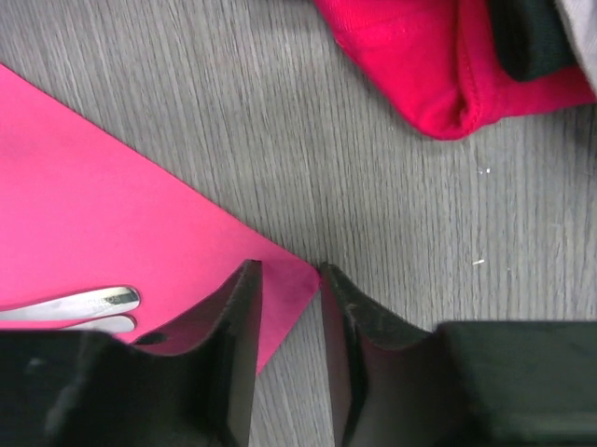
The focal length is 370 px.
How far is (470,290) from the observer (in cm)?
14.2

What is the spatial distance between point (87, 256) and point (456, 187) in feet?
0.554

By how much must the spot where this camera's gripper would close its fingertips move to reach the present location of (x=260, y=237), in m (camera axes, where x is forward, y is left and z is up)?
(0.005, 0.013, 0.013)

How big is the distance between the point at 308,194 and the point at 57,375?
4.72 inches

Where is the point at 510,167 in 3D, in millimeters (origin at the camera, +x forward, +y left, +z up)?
(128, -74, 21)

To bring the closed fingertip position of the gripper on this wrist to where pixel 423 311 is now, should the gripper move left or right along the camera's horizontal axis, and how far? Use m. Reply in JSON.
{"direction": "right", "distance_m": 0.054}

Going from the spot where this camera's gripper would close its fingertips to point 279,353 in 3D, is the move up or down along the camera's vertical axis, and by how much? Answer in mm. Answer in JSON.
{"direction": "down", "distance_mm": 41}

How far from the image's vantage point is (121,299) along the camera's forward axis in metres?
0.174

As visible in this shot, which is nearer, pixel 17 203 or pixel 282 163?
pixel 282 163

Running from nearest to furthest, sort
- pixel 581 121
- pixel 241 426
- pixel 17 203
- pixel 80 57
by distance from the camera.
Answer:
pixel 241 426 → pixel 581 121 → pixel 80 57 → pixel 17 203

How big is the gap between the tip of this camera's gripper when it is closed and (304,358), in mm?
46

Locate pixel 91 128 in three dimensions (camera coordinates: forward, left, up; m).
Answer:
(0.157, 0.090, 0.042)

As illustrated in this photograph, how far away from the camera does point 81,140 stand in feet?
0.524

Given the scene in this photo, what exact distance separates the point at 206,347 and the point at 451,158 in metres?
0.107

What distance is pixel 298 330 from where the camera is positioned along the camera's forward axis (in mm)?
163

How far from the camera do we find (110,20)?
0.472ft

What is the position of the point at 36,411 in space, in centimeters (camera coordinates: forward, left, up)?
(2.9, 2.1, -1.5)

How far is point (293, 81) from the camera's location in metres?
0.135

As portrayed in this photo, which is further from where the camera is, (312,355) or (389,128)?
(312,355)

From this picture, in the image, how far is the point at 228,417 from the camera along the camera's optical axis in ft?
0.228

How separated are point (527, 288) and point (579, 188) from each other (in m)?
0.040

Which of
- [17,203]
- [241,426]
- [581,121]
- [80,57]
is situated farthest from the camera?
[17,203]

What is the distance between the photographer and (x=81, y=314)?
0.180 metres

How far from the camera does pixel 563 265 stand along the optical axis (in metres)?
0.132

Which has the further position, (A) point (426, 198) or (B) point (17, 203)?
(B) point (17, 203)

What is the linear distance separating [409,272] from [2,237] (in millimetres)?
200

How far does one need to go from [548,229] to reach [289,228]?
9.6cm
